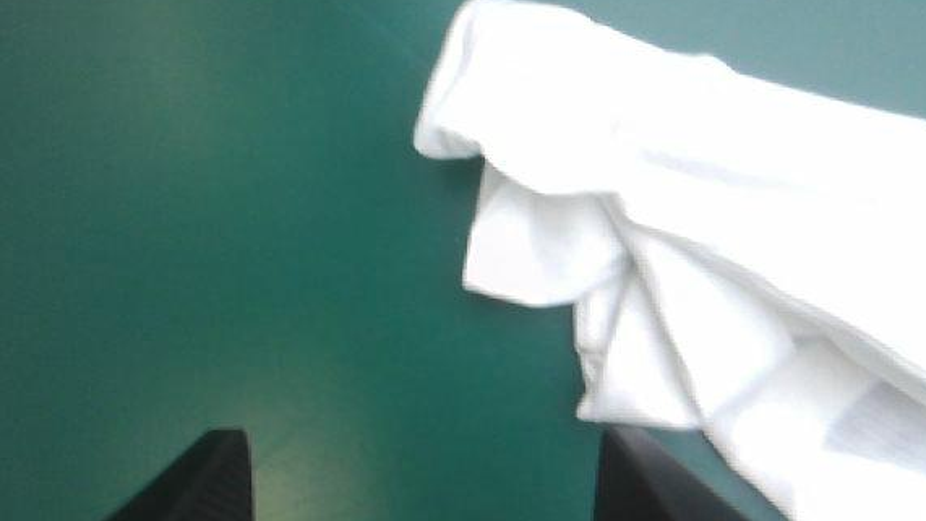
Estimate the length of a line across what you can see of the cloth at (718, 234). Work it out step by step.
Real size ≈ 11.3 cm
Edges: (659, 426), (765, 82)
Size in pixels = √((765 − 659)² + (426 − 82)²) = 360 px
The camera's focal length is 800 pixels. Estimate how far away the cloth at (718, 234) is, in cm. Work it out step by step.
Distance from the camera = focal length × real size / size in pixels = 800 × 11.3 / 360 = 25.1 cm
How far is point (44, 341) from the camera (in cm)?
32.1
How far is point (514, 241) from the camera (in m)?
0.273
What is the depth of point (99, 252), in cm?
31.8
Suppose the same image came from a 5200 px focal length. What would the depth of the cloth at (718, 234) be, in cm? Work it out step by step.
Distance from the camera = focal length × real size / size in pixels = 5200 × 11.3 / 360 = 163.2 cm
